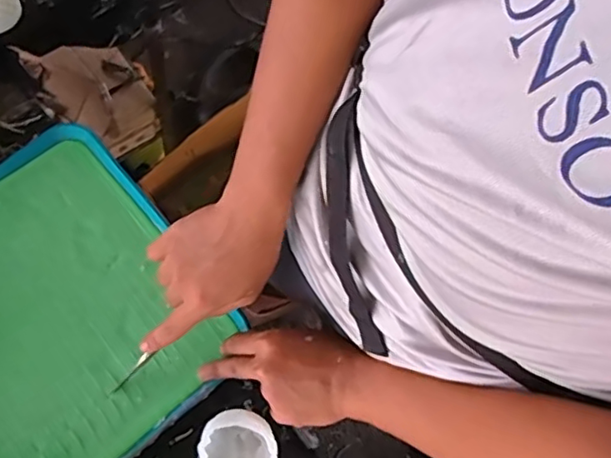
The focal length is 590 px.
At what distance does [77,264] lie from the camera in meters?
0.609

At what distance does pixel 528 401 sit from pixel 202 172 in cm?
104.6

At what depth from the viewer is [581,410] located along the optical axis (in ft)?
1.290

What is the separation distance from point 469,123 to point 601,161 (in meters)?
0.066

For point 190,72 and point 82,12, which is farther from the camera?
point 190,72

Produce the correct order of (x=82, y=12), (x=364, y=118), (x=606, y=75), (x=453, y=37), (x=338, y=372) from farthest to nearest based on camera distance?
(x=82, y=12) → (x=338, y=372) → (x=364, y=118) → (x=453, y=37) → (x=606, y=75)

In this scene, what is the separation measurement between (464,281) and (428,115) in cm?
9.7

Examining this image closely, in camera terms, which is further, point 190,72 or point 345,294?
point 190,72

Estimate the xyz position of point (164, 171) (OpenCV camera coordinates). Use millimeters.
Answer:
(-302, -122, 1235)

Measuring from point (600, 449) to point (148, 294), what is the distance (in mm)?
417

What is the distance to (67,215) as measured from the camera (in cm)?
62.2

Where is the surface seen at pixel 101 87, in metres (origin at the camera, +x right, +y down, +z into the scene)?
(-0.363, -0.252, 1.014)

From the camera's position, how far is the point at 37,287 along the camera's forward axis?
1.953 ft

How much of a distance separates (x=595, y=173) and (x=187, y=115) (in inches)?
50.06

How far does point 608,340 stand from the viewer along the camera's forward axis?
343mm

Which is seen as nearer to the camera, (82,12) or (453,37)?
(453,37)

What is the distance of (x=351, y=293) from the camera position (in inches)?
18.21

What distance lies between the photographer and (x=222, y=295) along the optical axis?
0.507 metres

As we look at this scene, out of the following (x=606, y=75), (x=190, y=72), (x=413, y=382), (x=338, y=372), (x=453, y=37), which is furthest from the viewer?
(x=190, y=72)

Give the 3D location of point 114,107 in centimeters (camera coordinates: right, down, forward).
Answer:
(-33.5, -21.4, 100.4)

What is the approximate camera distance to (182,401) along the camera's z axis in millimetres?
579

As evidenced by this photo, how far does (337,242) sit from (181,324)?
6.76 inches

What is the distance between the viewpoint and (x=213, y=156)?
1367 mm
